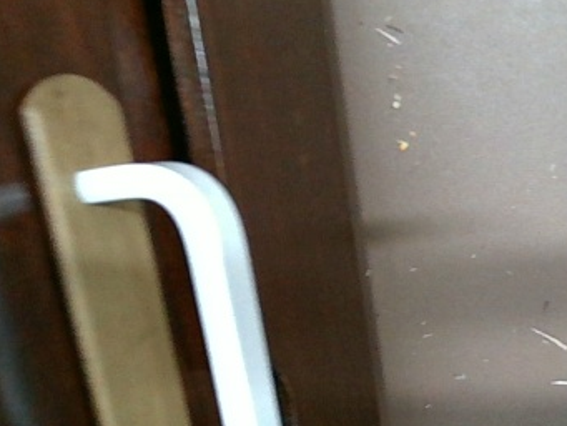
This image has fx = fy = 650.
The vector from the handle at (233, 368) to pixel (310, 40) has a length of 15.7 cm.
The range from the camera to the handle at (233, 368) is 14.6 cm.
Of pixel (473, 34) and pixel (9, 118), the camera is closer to pixel (9, 118).
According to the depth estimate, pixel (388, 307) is 29.0 cm from the camera.
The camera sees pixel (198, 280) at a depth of 14.6 cm.
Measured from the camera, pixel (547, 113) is 25.0 cm away.
